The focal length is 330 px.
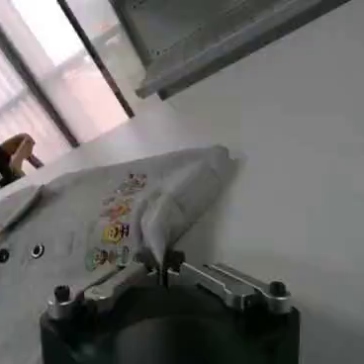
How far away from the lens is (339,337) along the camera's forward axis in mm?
136

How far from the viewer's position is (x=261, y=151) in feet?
0.91

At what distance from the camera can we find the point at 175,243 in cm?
23.6

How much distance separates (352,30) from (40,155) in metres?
1.99

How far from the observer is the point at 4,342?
0.774 feet

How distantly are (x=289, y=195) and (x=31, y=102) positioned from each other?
1.94 metres

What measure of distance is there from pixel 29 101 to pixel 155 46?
902mm

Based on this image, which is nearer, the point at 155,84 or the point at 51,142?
the point at 155,84

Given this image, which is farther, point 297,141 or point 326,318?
point 297,141

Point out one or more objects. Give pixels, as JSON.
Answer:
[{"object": "shirt", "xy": [78, 237]}]

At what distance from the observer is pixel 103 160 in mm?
478

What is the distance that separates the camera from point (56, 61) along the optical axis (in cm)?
168.2

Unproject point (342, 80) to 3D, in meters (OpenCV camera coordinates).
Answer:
(0.141, -0.090, 0.305)

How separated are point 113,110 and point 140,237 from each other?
64.70 inches

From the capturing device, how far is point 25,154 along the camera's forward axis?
5.057 ft

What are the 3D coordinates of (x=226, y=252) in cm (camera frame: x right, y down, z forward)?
(2.7, 4.4, 20.5)

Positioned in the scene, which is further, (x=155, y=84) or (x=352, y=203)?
(x=155, y=84)

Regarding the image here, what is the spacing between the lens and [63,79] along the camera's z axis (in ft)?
5.67
